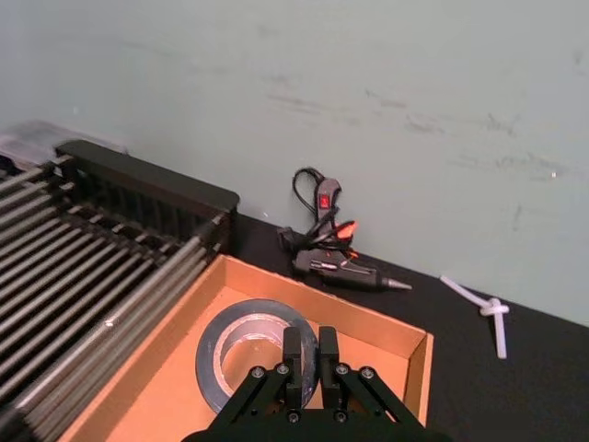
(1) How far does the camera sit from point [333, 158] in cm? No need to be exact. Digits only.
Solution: 38
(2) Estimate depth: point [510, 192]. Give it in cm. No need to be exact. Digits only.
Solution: 33
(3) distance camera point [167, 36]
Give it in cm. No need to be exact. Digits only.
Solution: 38
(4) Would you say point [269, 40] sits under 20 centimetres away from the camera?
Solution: no
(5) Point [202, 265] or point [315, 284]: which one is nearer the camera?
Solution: point [202, 265]
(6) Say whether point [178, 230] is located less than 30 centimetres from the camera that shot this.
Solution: no
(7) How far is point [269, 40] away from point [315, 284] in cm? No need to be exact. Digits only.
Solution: 25
